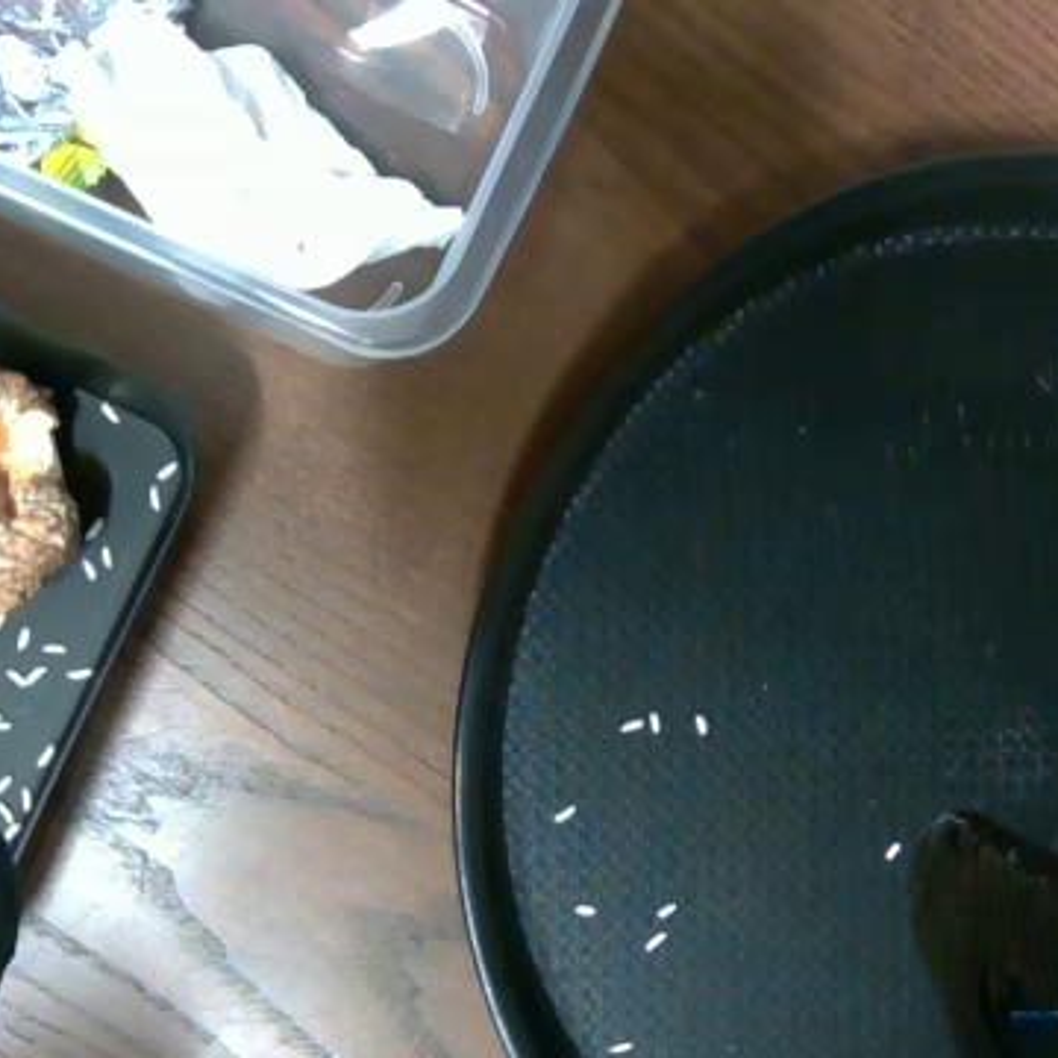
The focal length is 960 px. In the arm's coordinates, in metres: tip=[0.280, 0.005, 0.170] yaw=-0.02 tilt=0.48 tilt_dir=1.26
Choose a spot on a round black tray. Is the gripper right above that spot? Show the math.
Round black tray: pixel (953, 545)
Going straight down, the gripper lands at: (373, 651)
Offset right in the picture ≈ 0.176 m
Offset up in the picture ≈ 0.032 m
Picture right, in the arm's axes = (cos(yaw), sin(yaw)) = (cos(-0.02), sin(-0.02)) = (1.000, -0.020)
Picture up, in the arm's axes = (-sin(yaw), cos(yaw)) = (0.020, 1.000)
Move = offset right × picture right + offset up × picture up = 0.176 × (1.000, -0.020) + 0.032 × (0.020, 1.000) = (0.177, 0.028) m
Target = tip + move = (0.280, 0.005) + (0.177, 0.028) = (0.457, 0.033) m
Distance to move = √(0.177² + 0.028²) = 0.179 m
Lined up (within 0.02 m)? 0.179 ≥ 0.02, so no
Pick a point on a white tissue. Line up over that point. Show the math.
White tissue: pixel (263, 192)
Going straight down, the gripper lands at: (373, 651)
Offset right in the picture ≈ -0.030 m
Offset up in the picture ≈ 0.120 m
Picture right, in the arm's axes = (cos(yaw), sin(yaw)) = (cos(-0.02), sin(-0.02)) = (1.000, -0.020)
Picture up, in the arm's axes = (-sin(yaw), cos(yaw)) = (0.020, 1.000)
Move = offset right × picture right + offset up × picture up = -0.030 × (1.000, -0.020) + 0.120 × (0.020, 1.000) = (-0.028, 0.121) m
Target = tip + move = (0.280, 0.005) + (-0.028, 0.121) = (0.252, 0.126) m
Distance to move = √((-0.028)² + 0.121²) = 0.124 m
Lined up to begin with (within 0.02 m)? 0.124 ≥ 0.02, so no
